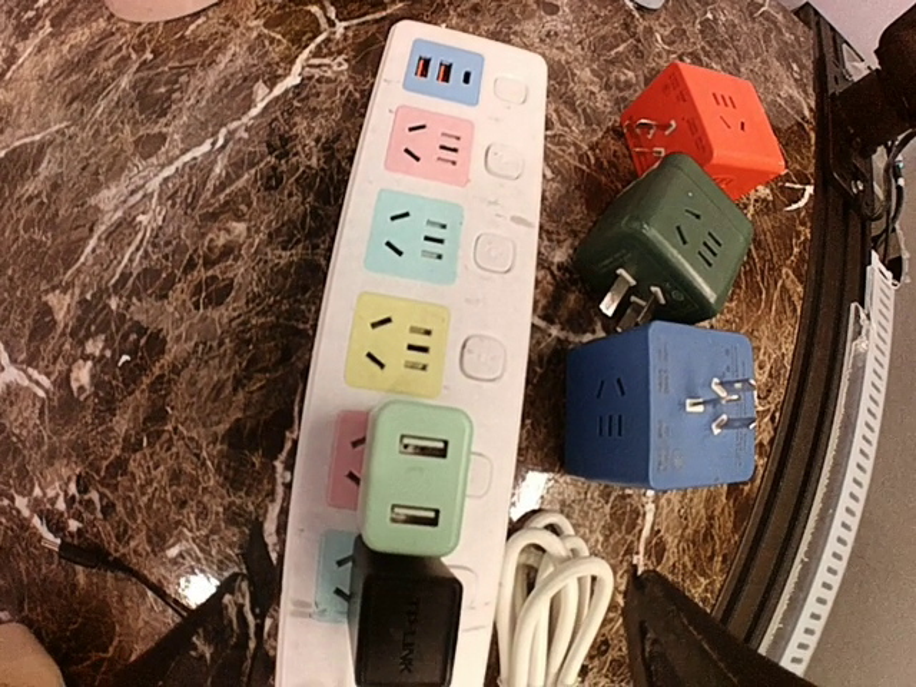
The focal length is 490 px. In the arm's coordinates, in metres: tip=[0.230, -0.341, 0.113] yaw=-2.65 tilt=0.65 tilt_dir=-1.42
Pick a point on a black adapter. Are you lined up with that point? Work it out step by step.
Black adapter: pixel (405, 597)
Spot straight below the gripper: (436, 580)
Gap right in the picture ≈ -0.008 m
Gap up in the picture ≈ -0.004 m
Picture right, in the arm's axes = (cos(yaw), sin(yaw)) = (cos(-2.65), sin(-2.65)) = (-0.882, -0.472)
Picture up, in the arm's axes = (-sin(yaw), cos(yaw)) = (0.472, -0.882)
Move = gap right × picture right + gap up × picture up = -0.008 × (-0.882, -0.472) + (-0.004) × (0.472, -0.882) = (0.005, 0.007) m
Target = tip + move = (0.230, -0.341) + (0.005, 0.007) = (0.235, -0.334) m
Distance to move = √(0.005² + 0.007²) = 0.009 m
Lined up (within 0.02 m)? 0.009 < 0.02, so yes
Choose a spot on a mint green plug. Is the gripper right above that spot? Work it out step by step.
Mint green plug: pixel (418, 442)
Spot straight below the gripper: (436, 580)
Gap right in the picture ≈ -0.004 m
Gap up in the picture ≈ 0.035 m
Picture right, in the arm's axes = (cos(yaw), sin(yaw)) = (cos(-2.65), sin(-2.65)) = (-0.882, -0.472)
Picture up, in the arm's axes = (-sin(yaw), cos(yaw)) = (0.472, -0.882)
Move = gap right × picture right + gap up × picture up = -0.004 × (-0.882, -0.472) + 0.035 × (0.472, -0.882) = (0.020, -0.029) m
Target = tip + move = (0.230, -0.341) + (0.020, -0.029) = (0.250, -0.370) m
Distance to move = √(0.020² + (-0.029)²) = 0.035 m
Lined up (within 0.02 m)? 0.035 ≥ 0.02, so no
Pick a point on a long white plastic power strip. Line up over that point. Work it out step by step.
Long white plastic power strip: pixel (452, 129)
Spot straight below the gripper: (436, 580)
Gap right in the picture ≈ 0.019 m
Gap up in the picture ≈ 0.160 m
Picture right, in the arm's axes = (cos(yaw), sin(yaw)) = (cos(-2.65), sin(-2.65)) = (-0.882, -0.472)
Picture up, in the arm's axes = (-sin(yaw), cos(yaw)) = (0.472, -0.882)
Move = gap right × picture right + gap up × picture up = 0.019 × (-0.882, -0.472) + 0.160 × (0.472, -0.882) = (0.059, -0.150) m
Target = tip + move = (0.230, -0.341) + (0.059, -0.150) = (0.289, -0.491) m
Distance to move = √(0.059² + (-0.150)²) = 0.161 m
Already lined up (within 0.02 m)? 0.161 ≥ 0.02, so no
